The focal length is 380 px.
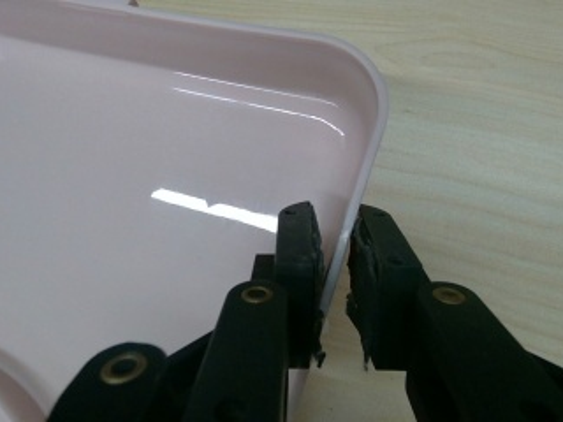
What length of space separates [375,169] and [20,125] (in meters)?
0.195

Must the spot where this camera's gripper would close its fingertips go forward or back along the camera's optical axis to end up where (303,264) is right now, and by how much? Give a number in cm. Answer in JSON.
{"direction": "back", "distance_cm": 3.4}

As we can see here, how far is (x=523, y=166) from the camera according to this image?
0.180 meters

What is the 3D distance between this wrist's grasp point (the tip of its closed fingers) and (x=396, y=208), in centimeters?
9.2

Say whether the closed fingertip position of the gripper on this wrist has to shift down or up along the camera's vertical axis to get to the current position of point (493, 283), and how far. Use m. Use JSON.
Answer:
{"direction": "down", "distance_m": 0.028}

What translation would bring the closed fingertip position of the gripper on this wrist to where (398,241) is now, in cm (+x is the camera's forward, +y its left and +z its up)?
(-2.9, -1.2, 0.0)

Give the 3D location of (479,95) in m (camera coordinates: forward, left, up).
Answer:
(0.191, -0.102, 0.059)

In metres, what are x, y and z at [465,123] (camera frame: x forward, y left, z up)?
(0.191, -0.094, 0.045)

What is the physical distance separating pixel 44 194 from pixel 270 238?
0.124 metres

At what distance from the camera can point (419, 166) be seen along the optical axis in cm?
19.3

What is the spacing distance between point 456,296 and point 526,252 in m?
0.134

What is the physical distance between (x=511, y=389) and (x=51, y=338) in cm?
20.3

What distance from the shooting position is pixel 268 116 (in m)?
0.182

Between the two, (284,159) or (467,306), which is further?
(284,159)

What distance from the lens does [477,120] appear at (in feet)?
0.621

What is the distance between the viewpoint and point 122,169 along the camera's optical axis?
0.646ft

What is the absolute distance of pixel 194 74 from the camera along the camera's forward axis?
192 mm

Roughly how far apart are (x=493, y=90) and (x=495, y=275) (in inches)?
3.68

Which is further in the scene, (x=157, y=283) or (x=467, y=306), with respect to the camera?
(x=157, y=283)

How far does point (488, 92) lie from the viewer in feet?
0.625

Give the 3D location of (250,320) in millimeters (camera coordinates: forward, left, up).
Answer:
(65, 5, -19)

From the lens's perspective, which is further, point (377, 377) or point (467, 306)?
point (377, 377)

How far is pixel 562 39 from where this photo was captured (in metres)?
0.186

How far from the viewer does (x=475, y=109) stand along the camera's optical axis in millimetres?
190

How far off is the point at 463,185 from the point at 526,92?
0.057 m
